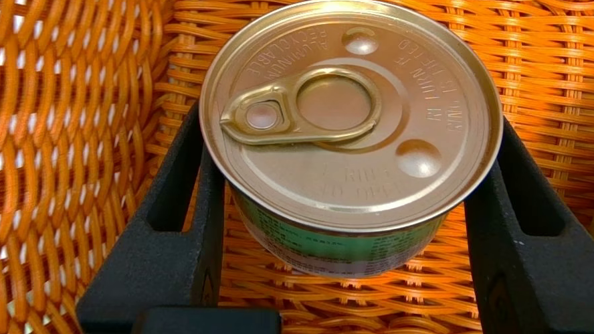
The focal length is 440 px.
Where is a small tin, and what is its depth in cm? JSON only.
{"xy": [351, 106], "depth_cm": 10.7}
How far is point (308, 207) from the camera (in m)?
0.094
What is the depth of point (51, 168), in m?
0.119
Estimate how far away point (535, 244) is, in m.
0.086
